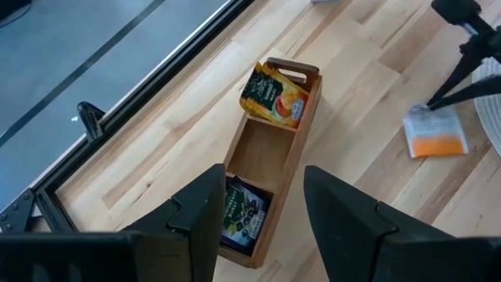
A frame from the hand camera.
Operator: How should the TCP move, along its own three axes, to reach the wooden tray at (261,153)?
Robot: Right 1.2 centimetres, down 10.0 centimetres and forward 24.4 centimetres.
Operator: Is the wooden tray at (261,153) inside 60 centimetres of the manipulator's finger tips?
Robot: Yes.
